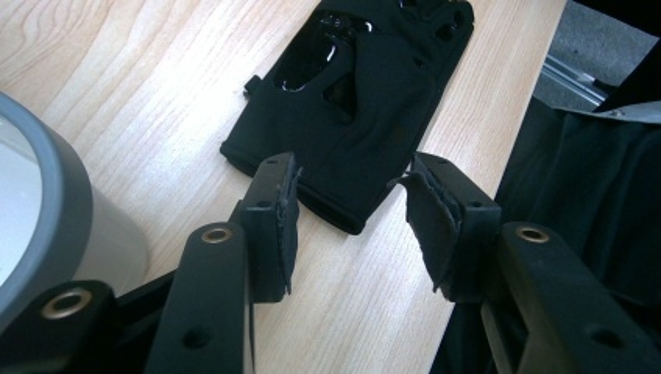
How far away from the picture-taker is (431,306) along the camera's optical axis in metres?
0.174

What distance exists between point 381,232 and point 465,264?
102 mm

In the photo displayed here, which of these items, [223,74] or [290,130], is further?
[223,74]

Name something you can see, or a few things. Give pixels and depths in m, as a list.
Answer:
- flat black fabric pouch (367, 100): 0.192 m

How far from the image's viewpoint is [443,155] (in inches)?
8.08

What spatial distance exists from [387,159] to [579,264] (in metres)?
0.125

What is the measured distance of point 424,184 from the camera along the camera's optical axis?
95 mm

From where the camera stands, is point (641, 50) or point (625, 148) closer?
point (625, 148)

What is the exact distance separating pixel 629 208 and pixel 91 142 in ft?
1.062

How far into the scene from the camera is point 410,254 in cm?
18.1

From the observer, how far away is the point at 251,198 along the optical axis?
0.273 feet

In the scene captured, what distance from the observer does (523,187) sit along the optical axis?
0.784 feet

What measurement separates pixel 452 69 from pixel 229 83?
14.1 cm

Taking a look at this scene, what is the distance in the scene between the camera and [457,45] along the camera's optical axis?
218mm

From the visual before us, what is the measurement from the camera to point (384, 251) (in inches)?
7.05

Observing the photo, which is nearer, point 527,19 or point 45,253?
point 45,253

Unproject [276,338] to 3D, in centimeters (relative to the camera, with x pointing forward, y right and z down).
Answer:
(15.7, -2.4, 7.1)

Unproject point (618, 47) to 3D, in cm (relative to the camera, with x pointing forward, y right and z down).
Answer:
(108.5, 93.6, -45.0)
